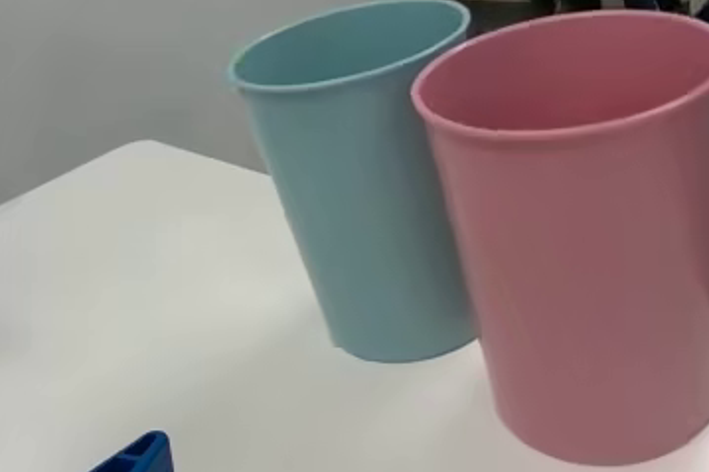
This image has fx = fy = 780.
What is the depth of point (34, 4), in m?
1.422
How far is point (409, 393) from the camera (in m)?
0.538
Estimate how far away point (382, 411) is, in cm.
52.9
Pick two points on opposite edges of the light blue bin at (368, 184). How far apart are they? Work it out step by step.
Real span ~ 25.9 cm
Edges: (348, 8), (355, 355)
Apparent span = sqrt((355 - 348)**2 + (355 - 8)**2) = 347 px
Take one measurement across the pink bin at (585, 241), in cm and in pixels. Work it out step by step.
Real span ~ 26.3 cm
Edges: (560, 458), (574, 14)
Apparent span = sqrt((574 - 560)**2 + (458 - 14)**2) = 444 px
